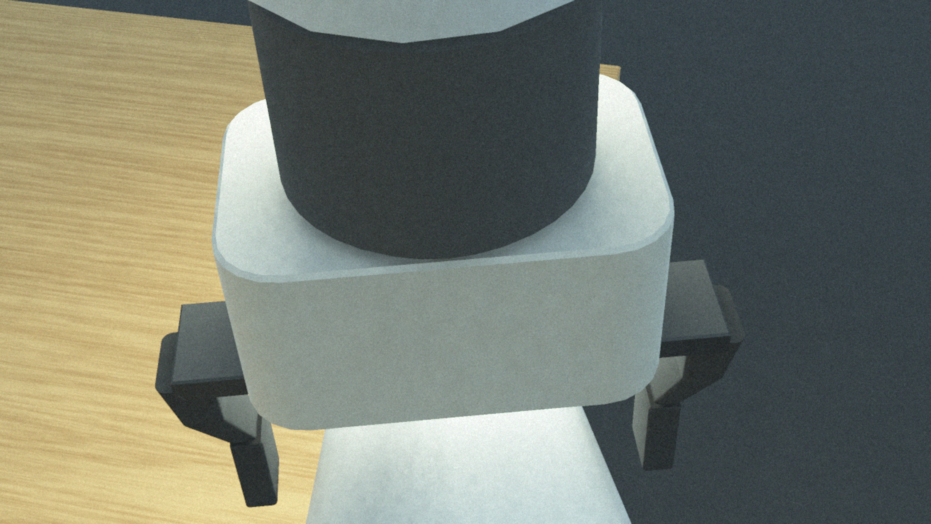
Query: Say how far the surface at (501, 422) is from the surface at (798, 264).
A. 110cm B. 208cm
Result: B
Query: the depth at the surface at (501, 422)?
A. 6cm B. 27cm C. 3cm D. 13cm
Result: B
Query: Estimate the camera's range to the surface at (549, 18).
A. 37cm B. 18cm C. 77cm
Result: B
